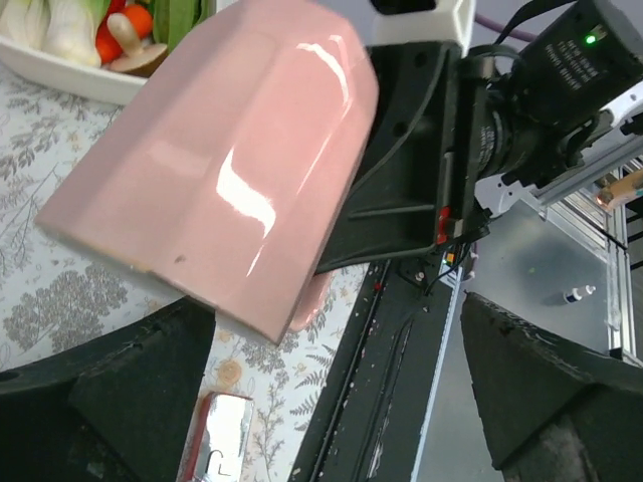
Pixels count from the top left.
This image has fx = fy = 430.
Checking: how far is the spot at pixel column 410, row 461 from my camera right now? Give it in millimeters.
553 mm

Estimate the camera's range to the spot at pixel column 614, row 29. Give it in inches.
8.1 in

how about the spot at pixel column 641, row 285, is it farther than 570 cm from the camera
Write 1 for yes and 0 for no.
0

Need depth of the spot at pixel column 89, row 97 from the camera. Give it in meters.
0.572 m

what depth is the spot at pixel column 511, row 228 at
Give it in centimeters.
85.6 cm

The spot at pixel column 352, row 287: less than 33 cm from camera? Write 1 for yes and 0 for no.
0

